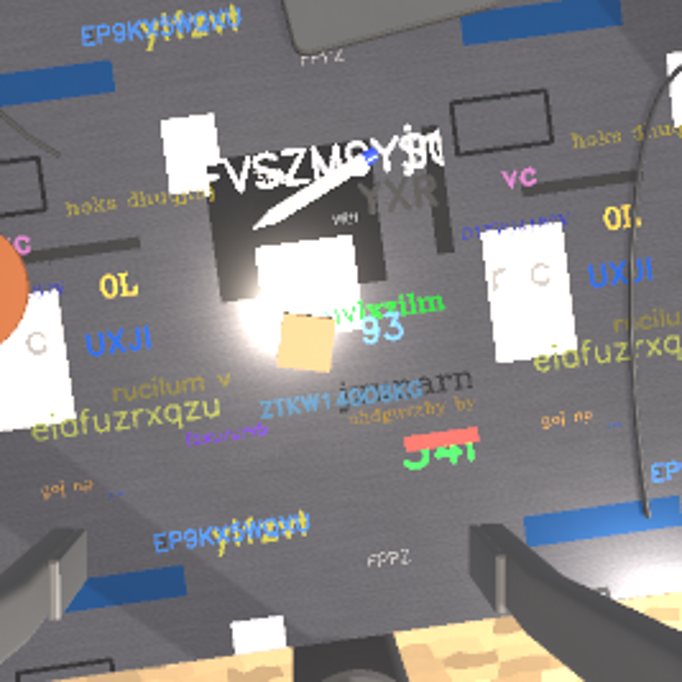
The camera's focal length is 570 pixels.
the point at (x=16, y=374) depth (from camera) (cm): 38.8
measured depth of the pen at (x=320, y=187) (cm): 38.9
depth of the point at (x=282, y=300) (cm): 40.4
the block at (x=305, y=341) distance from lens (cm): 37.3
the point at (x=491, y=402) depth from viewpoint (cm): 42.7
